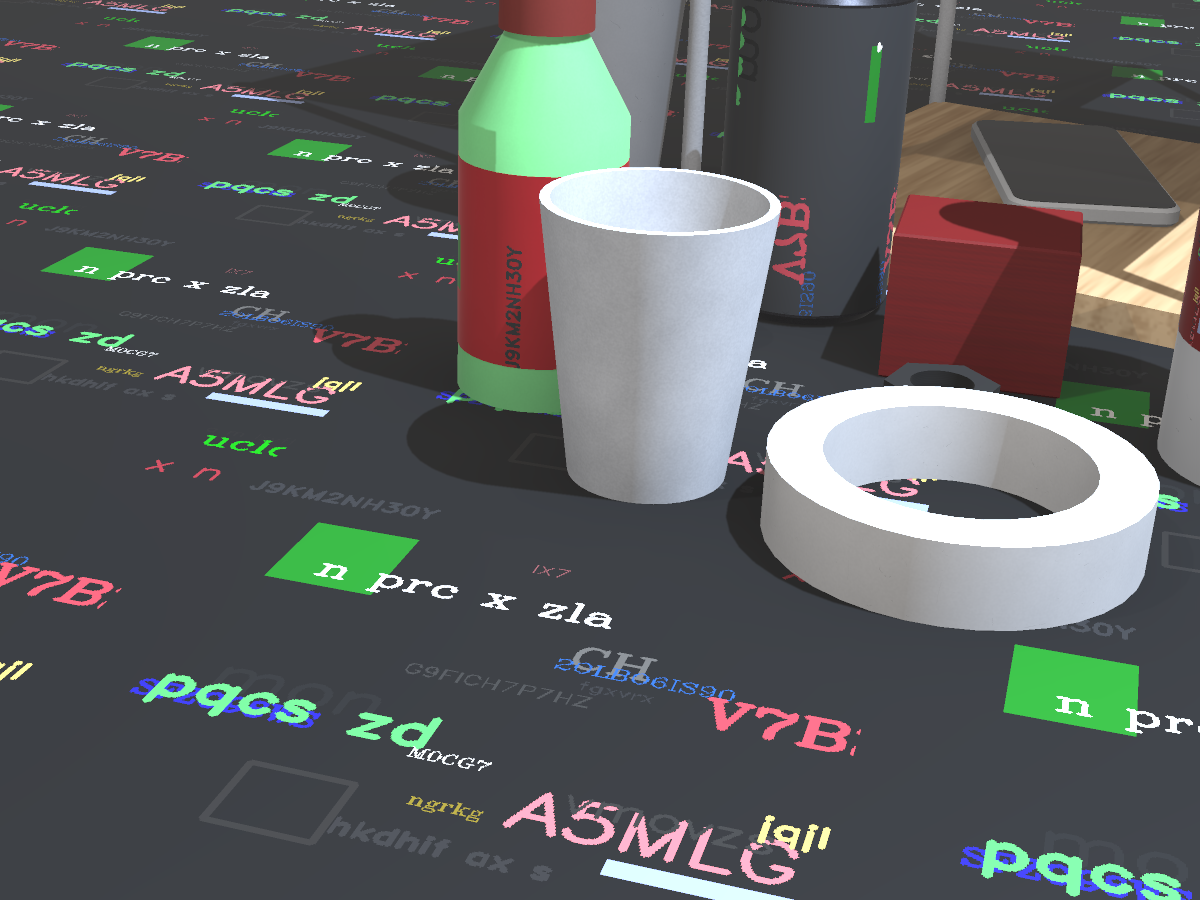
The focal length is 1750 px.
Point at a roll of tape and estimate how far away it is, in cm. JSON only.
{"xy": [957, 552], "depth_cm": 44.0}
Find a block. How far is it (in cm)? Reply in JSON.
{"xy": [983, 291], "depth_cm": 58.6}
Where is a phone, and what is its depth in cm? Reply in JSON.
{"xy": [1073, 172], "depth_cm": 78.6}
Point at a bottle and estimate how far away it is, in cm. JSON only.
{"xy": [504, 165], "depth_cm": 53.7}
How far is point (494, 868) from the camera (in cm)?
35.3
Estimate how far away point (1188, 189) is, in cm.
79.8
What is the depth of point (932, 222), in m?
0.599
